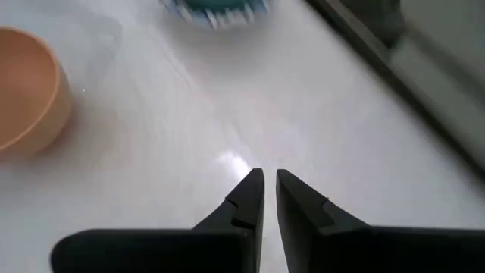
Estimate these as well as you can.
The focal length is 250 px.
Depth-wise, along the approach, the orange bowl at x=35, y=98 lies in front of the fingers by 20cm.
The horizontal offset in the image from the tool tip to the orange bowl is 27cm left.
